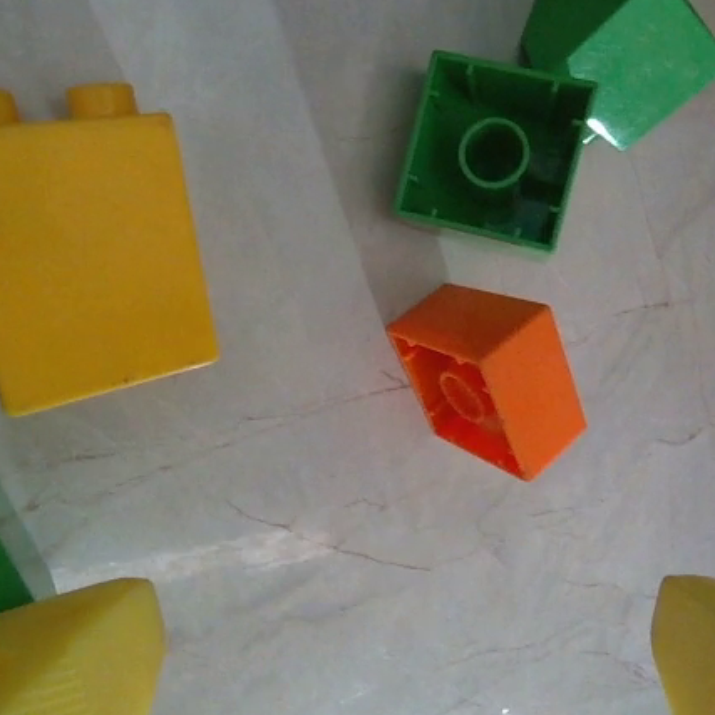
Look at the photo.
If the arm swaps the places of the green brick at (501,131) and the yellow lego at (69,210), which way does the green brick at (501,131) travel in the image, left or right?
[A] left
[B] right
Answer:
A
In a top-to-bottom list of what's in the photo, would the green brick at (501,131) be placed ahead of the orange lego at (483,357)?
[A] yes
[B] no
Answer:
A
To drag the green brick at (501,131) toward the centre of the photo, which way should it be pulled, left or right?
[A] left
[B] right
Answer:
A
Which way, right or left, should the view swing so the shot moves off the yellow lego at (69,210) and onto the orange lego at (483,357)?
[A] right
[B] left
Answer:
A
